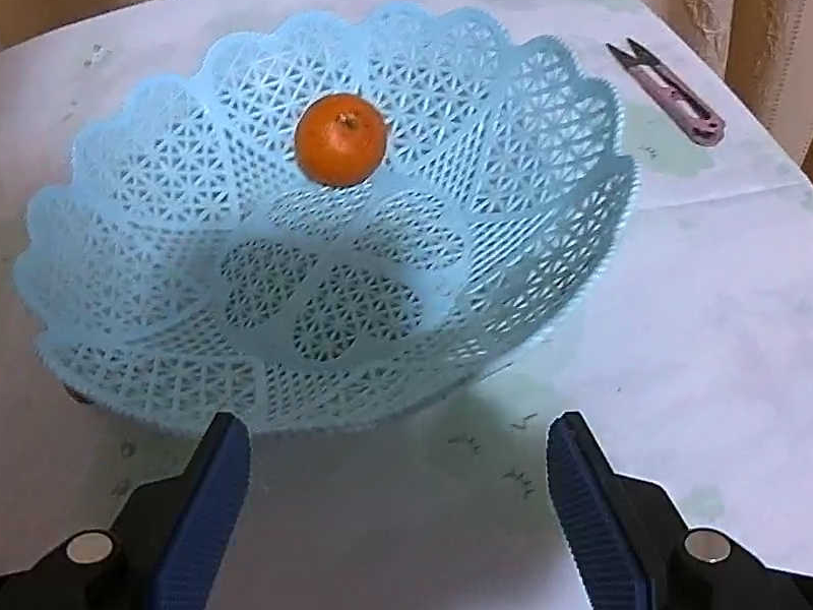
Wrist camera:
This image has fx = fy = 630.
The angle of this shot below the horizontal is 51 degrees.
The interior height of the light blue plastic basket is 5 cm.
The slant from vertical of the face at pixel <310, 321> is 89 degrees.
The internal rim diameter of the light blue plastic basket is 20 cm.
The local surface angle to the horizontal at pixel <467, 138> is 41 degrees.
